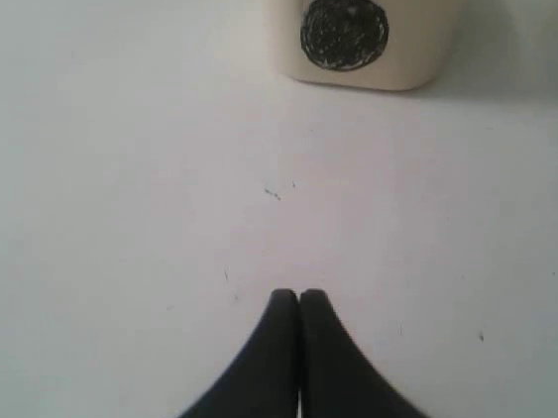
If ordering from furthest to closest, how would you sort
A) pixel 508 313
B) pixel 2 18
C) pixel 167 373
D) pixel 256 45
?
pixel 2 18 > pixel 256 45 > pixel 508 313 > pixel 167 373

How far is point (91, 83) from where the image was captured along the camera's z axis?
0.422 metres

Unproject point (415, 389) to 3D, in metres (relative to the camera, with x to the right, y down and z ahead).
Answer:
(0.065, 0.086, 0.235)

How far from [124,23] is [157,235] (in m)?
0.293

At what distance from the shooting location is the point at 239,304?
0.268 m

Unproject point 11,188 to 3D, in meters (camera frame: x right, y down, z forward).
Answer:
(-0.178, -0.014, 0.332)

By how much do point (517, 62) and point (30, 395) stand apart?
456 millimetres

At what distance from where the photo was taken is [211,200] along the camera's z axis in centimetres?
32.4

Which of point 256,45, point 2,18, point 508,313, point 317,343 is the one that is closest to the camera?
point 317,343

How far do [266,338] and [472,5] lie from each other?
55.0 cm

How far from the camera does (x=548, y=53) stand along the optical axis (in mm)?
458

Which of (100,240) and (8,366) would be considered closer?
(8,366)

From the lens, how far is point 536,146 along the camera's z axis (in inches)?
14.33

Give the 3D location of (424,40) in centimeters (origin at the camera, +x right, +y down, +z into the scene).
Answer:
(11.1, -12.9, 36.7)

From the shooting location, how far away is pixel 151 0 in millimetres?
533

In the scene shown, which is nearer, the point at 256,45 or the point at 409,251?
the point at 409,251

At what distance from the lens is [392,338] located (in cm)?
25.4

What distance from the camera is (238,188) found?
332mm

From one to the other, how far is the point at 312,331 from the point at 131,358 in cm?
18.0

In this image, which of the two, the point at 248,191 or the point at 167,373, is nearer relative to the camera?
the point at 167,373

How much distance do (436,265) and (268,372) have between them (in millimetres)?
227

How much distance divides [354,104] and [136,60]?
0.204 meters

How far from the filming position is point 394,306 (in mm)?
267
